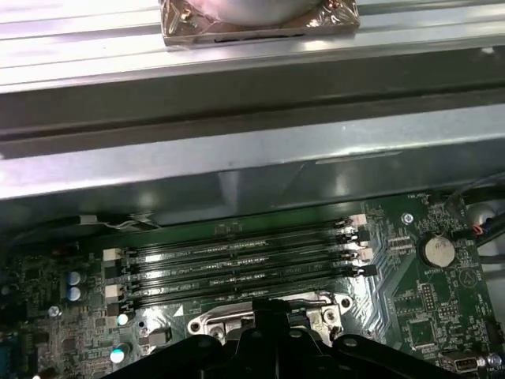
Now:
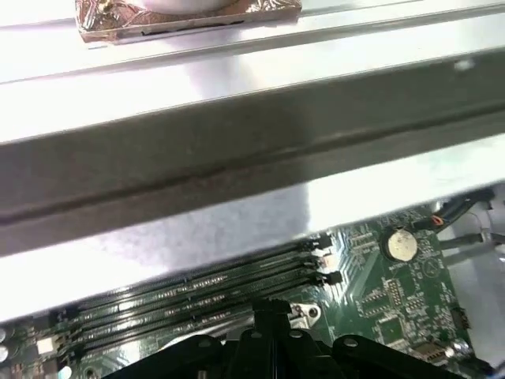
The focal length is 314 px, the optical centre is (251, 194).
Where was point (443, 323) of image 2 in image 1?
[477, 334]
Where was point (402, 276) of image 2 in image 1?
[437, 282]
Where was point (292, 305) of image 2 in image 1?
[324, 293]
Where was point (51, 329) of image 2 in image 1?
[115, 279]
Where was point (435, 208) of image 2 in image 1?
[477, 222]
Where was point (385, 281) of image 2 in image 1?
[419, 284]
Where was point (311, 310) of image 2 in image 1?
[343, 300]
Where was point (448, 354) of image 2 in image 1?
[479, 364]
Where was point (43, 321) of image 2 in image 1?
[110, 271]
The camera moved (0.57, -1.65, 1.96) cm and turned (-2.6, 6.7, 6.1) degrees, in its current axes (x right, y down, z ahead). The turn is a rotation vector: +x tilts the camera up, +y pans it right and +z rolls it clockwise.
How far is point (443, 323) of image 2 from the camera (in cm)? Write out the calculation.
In image 1: (477, 334)
Lens distortion: small
Corrected for the turn = (477, 334) rotated by (2.6, -6.7, -6.1) degrees = (434, 287)
Disparity in y = 287 − 323 = -36 px
Pixels from centre = 287 − 194 = 93 px
Depth = (focal length × move down − pixels from centre × move ahead) ÷ disparity = (314 × (-1.65) − 93 × 1.96) ÷ (-36) = (-518.1 − 182.28) ÷ (-36) = -700.38 ÷ (-36) = 19.5 cm
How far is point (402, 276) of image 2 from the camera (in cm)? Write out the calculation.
In image 1: (437, 282)
Lens distortion: small
Corrected for the turn = (437, 282) rotated by (2.6, -6.7, -6.1) degrees = (396, 245)
Disparity in y = 245 − 276 = -31 px
Pixels from centre = 245 − 194 = 51 px
Depth = (focal length × move down − pixels from centre × move ahead) ÷ disparity = (314 × (-1.65) − 51 × 1.96) ÷ (-31) = (-518.1 − 99.96) ÷ (-31) = -618.06 ÷ (-31) = 19.9 cm
